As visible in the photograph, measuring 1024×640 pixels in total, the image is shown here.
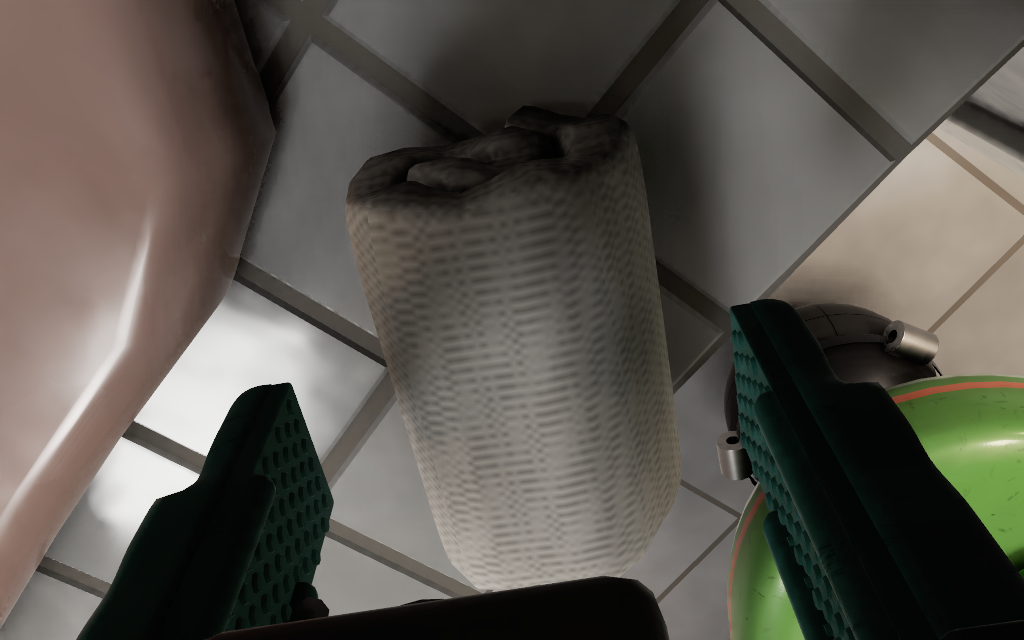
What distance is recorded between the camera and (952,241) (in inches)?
31.12

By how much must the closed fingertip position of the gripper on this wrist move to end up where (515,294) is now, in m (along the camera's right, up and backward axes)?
(-0.001, 0.020, 0.013)

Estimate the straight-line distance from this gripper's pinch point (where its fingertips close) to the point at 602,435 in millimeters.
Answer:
16

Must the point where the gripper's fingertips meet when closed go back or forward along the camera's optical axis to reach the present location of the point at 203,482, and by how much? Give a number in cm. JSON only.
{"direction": "back", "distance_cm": 2.8}

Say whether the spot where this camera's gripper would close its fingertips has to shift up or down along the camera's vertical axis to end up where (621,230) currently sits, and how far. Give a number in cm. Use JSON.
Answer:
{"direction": "up", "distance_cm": 3.2}

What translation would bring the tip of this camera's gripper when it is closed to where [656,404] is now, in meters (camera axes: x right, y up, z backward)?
(0.027, -0.001, -0.016)

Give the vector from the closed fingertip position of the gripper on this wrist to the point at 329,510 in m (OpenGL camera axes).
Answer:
(-0.036, -0.020, -0.005)

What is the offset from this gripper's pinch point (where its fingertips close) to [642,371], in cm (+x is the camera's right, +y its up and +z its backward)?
(2.3, 0.6, -0.9)

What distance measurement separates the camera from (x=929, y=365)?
2.341 ft

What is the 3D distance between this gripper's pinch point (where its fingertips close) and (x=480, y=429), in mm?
8

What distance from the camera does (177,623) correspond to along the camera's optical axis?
0.105m

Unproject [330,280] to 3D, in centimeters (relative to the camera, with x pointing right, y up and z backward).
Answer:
(-4.2, 0.9, -20.2)

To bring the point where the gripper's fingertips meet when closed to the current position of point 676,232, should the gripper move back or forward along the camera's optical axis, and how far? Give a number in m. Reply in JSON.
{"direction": "forward", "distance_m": 0.039}

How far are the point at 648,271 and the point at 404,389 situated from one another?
5.1 cm

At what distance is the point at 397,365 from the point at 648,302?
0.049 m

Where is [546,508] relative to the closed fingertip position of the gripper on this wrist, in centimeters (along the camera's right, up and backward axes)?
(0.5, -2.0, -0.8)

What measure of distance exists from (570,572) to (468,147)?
0.086m

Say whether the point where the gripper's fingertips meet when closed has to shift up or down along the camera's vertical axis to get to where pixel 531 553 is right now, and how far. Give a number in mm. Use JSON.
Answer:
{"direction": "down", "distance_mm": 30}

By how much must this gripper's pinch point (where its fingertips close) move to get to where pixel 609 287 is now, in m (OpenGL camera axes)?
(0.016, 0.022, 0.006)

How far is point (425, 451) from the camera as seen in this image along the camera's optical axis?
0.167 meters
